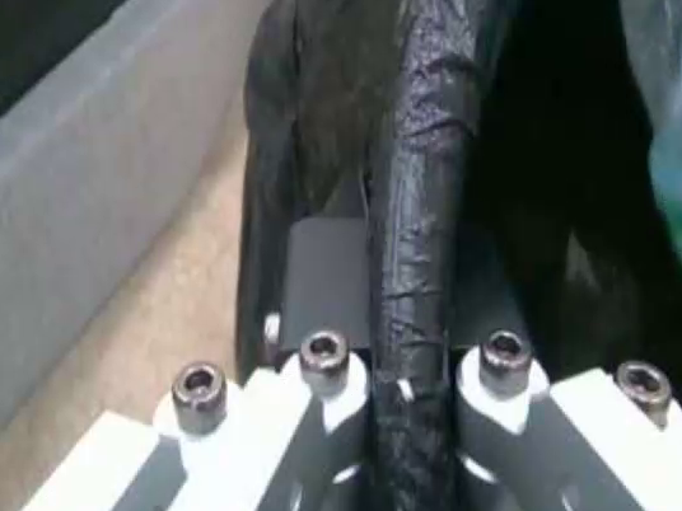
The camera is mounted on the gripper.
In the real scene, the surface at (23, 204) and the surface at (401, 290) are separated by 18 inches, point to point.
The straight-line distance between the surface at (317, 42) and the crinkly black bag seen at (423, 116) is 2 inches.
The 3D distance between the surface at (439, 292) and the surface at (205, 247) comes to 23 inches.
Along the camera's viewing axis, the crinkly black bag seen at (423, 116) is 4 inches out.
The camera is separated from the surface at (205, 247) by 26 inches.
